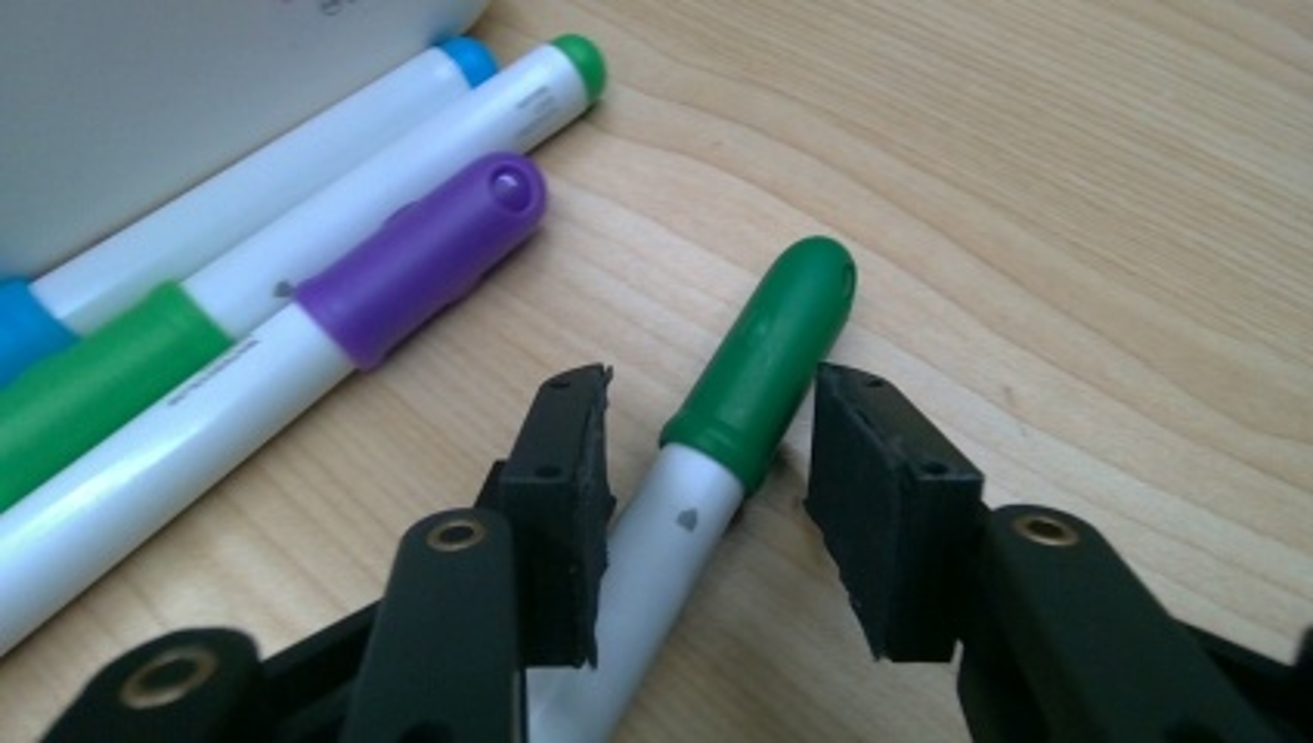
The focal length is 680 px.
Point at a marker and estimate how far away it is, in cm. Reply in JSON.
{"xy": [75, 527], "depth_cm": 9.3}
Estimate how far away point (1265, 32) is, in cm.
16.1
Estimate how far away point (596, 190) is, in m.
0.14
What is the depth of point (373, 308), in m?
0.11
